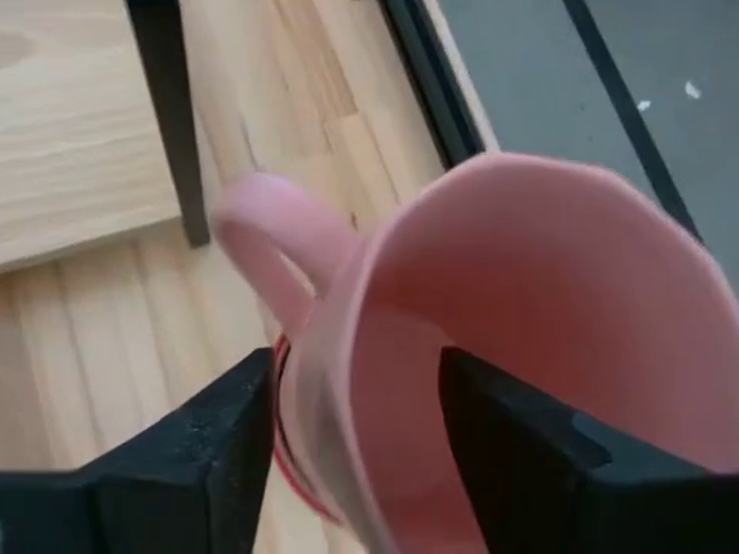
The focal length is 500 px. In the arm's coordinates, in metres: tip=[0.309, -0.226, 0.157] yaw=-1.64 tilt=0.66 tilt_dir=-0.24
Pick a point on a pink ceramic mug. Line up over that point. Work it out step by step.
Pink ceramic mug: pixel (639, 351)
Spot straight below the gripper: (298, 403)
Offset right in the image ≈ 0.060 m
Offset up in the image ≈ 0.003 m
Image right, in the arm's axes = (cos(yaw), sin(yaw)) = (cos(-1.64), sin(-1.64)) = (-0.069, -0.998)
Image up, in the arm's axes = (-sin(yaw), cos(yaw)) = (0.998, -0.069)
Move = offset right × image right + offset up × image up = 0.060 × (-0.069, -0.998) + 0.003 × (0.998, -0.069) = (-0.001, -0.060) m
New position = tip + move = (0.309, -0.226) + (-0.001, -0.060) = (0.308, -0.286) m
Length of the move = √((-0.001)² + (-0.060)²) = 0.060 m
Lined up before the move (within 0.02 m)? 0.060 ≥ 0.02, so no
